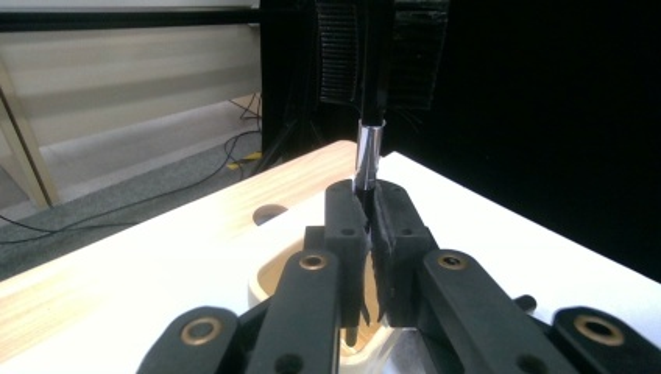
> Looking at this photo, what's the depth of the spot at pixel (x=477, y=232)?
roughly 42 cm
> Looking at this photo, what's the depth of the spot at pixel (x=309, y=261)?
roughly 7 cm
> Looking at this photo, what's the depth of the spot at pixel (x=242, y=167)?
roughly 166 cm
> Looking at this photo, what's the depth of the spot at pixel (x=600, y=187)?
roughly 77 cm
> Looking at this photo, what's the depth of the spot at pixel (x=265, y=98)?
roughly 133 cm
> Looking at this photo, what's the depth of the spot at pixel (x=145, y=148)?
roughly 153 cm
